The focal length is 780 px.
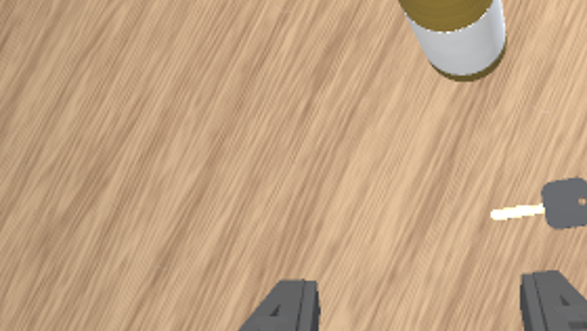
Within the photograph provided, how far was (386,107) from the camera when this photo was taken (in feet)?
1.464

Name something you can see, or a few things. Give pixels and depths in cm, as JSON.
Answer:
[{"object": "key", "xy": [558, 204], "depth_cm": 40.4}]

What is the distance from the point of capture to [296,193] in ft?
1.492

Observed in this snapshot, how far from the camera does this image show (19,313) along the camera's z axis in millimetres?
496

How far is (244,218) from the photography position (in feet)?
1.516

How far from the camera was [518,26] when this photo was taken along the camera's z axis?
0.429 m

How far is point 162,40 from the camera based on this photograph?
0.499 meters

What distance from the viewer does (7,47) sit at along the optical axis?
53.4 centimetres

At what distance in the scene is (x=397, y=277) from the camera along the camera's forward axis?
1.405ft
